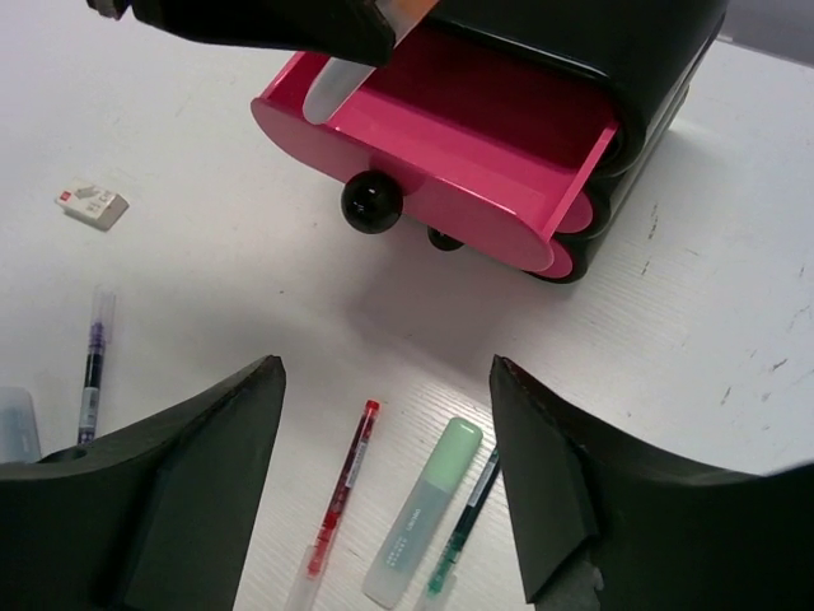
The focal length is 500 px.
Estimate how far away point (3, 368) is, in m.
0.389
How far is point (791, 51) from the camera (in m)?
0.460
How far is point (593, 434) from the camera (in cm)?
8.9
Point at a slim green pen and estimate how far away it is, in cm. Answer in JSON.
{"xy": [441, 582], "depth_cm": 29.4}
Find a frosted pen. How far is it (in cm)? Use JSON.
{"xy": [340, 77], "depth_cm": 20.7}
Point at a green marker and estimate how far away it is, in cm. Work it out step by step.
Location: (408, 540)
Edge pixels: (404, 502), (439, 521)
Size in the image = sqrt((439 - 404)^2 + (521 - 502)^2) = 40 px
True size ≈ 2.5 cm
Distance = focal length * true size / size in the image = 500 * 2.5 / 40 = 31.2 cm
